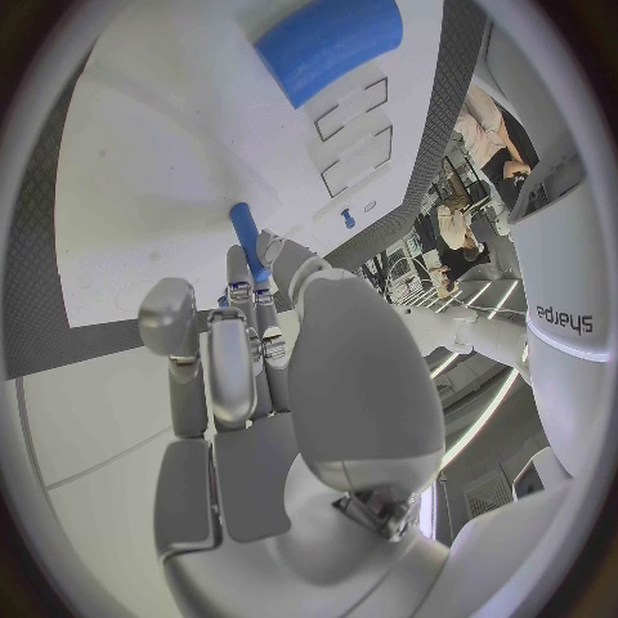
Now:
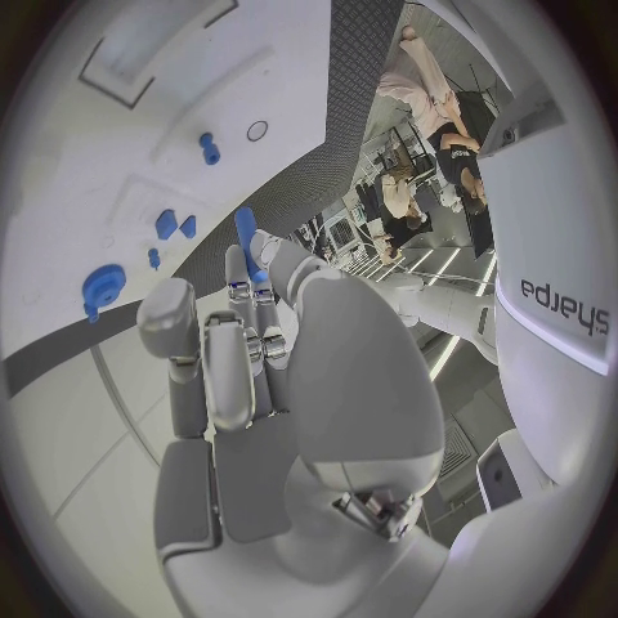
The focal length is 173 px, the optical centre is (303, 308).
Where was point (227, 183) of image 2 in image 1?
[336, 229]
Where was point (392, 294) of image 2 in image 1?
[448, 325]
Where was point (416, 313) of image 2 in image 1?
[470, 343]
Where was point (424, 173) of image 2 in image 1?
[479, 201]
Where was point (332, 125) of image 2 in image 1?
[411, 185]
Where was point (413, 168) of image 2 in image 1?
[468, 196]
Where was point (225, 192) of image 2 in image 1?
[332, 235]
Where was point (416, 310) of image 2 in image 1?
[470, 340]
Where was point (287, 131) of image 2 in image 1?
[383, 194]
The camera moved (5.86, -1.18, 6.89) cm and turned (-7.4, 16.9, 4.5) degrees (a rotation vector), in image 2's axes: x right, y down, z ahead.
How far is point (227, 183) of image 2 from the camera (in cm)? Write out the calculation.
Same point in image 1: (336, 229)
Lens distortion: too large to triangulate
Estimated depth ≈ 17.5 cm
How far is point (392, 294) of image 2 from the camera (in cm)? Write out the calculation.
Same point in image 1: (448, 325)
Lens distortion: too large to triangulate
Estimated depth ≈ 41.8 cm
